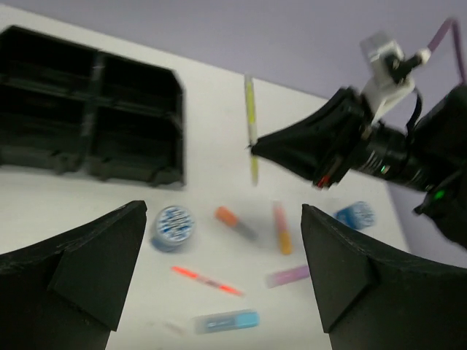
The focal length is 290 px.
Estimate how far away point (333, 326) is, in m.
0.100
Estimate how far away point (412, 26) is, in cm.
72.5
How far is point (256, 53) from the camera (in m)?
0.762
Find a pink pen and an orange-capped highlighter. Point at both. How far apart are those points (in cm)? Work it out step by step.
Pink pen: pixel (282, 277), depth ≈ 58.4 cm
Orange-capped highlighter: pixel (222, 213), depth ≈ 57.8 cm
Gap in the image plane ≈ 18.0 cm
Depth gap = 58.4 - 57.8 = 0.6 cm
Straight-line distance = √(gap in the image plane² + depth gap²) = √(18.0² + 0.6²) = 18.0 cm
